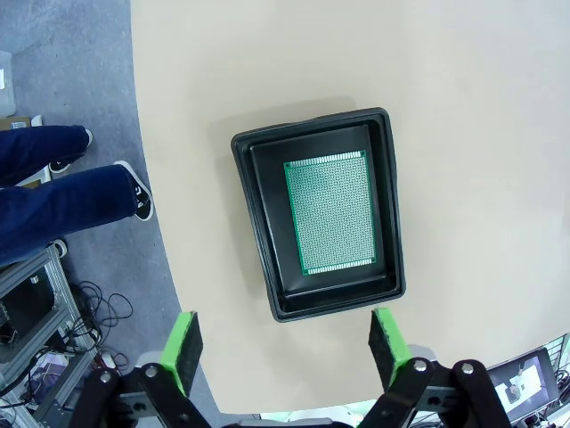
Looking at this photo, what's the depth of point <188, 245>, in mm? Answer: Roughly 322 mm.
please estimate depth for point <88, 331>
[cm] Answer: The camera is 126.7 cm from point <88, 331>.
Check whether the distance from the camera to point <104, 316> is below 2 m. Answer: Yep
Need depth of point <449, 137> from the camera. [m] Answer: I'd say 0.293 m.
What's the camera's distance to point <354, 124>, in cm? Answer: Looks like 27.2 cm.
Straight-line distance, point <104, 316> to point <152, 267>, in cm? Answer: Approximately 42.7 cm.
